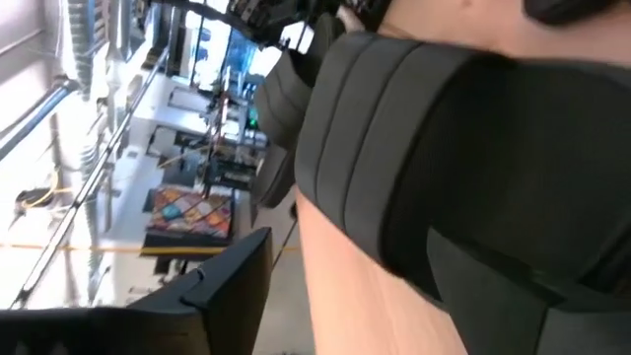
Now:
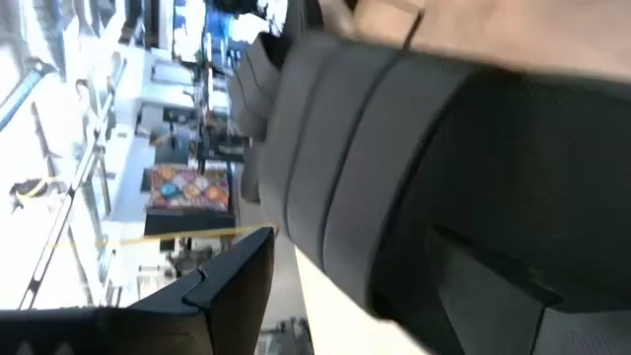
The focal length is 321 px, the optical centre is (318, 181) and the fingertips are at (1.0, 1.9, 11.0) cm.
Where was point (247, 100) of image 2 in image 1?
[273, 108]
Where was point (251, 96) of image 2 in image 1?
[277, 104]
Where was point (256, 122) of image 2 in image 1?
[281, 128]
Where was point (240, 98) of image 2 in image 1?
[265, 107]
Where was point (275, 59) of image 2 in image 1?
[300, 72]
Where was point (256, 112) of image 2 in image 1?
[281, 119]
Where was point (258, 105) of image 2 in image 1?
[282, 110]
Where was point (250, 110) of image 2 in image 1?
[274, 115]
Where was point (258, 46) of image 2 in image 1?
[287, 60]
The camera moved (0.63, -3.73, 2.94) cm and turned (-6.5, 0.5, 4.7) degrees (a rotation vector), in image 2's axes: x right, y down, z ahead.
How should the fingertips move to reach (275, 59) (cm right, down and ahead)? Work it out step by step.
In image 1: (300, 72)
Lens distortion: small
With the camera's turn undone = (300, 72) rotated by (6.5, -0.5, -4.7) degrees = (285, 32)
Parallax in y = 32 - 59 = -27 px
Pixels from centre = 32 - 181 = -149 px
Depth = (focal length * move down - pixels from centre * move ahead) / parallax = (321 * (-3.73) - (-149) * 2.94) / (-27) = (-1197.33 - (-438.06)) / (-27) = -759.27 / (-27) = 28.1 cm
Right of the camera = (x - centre x) * depth / focal length = (275 - 318) * 28.1 / 321 = -3.8 cm
Down from the camera = (y - centre y) * depth / focal length = (59 - 181) * 28.1 / 321 = -10.7 cm
Offset = (right, down, depth) - fingertips = (-3.8, -10.7, 28.1) - (1.0, 1.9, 11.0) = (-4.8, -12.6, 17.1) cm
Between the fingers? no
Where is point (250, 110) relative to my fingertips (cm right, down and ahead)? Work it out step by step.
In image 1: (274, 115)
Lens distortion: small
With the camera's turn undone = (274, 115) rotated by (6.5, -0.5, -4.7) degrees = (263, 80)
Parallax in y = 80 - 110 = -30 px
Pixels from centre = 80 - 181 = -101 px
Depth = (focal length * move down - pixels from centre * move ahead) / parallax = (321 * (-3.73) - (-101) * 2.94) / (-30) = (-1197.33 - (-296.94)) / (-30) = -900.39 / (-30) = 30.0 cm
Right of the camera = (x - centre x) * depth / focal length = (250 - 318) * 30.0 / 321 = -6.4 cm
Down from the camera = (y - centre y) * depth / focal length = (110 - 181) * 30.0 / 321 = -6.6 cm
Offset = (right, down, depth) - fingertips = (-6.4, -6.6, 30.0) - (1.0, 1.9, 11.0) = (-7.4, -8.5, 19.0) cm
Between the fingers? no
